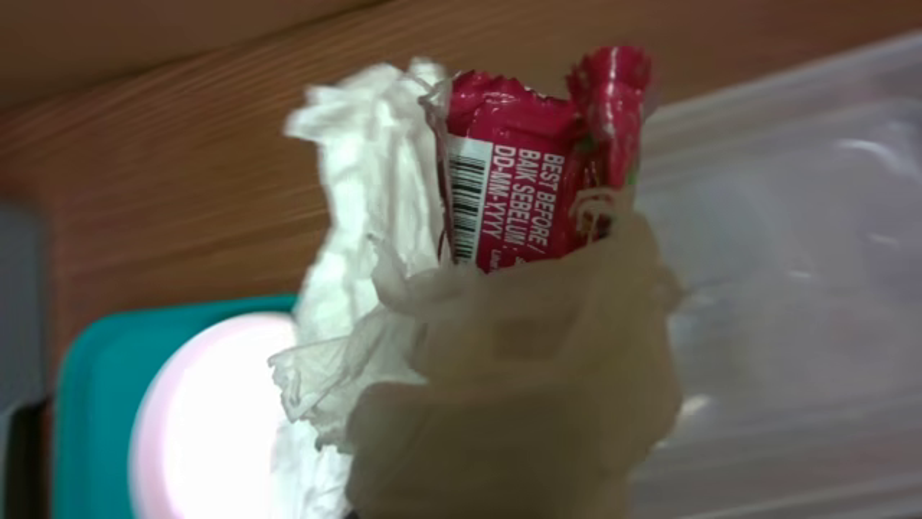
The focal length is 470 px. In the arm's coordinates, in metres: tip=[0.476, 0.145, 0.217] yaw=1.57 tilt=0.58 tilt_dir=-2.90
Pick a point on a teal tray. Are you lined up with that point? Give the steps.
Teal tray: pixel (123, 348)
Going straight down, the gripper lands at: (510, 355)
Offset right in the image ≈ -0.302 m
Offset up in the image ≈ -0.001 m
Image right, in the arm's axes = (cos(yaw), sin(yaw)) = (cos(1.57), sin(1.57)) = (0.001, 1.000)
Image up, in the arm's axes = (-sin(yaw), cos(yaw)) = (-1.000, 0.001)
Move = offset right × image right + offset up × image up = -0.302 × (0.001, 1.000) + (-0.001) × (-1.000, 0.001) = (0.001, -0.302) m
New position = tip + move = (0.476, 0.145) + (0.001, -0.302) = (0.477, -0.157) m
Distance to move = √(0.001² + (-0.302)²) = 0.302 m
Lined up (within 0.02 m)? 0.302 ≥ 0.02, so no
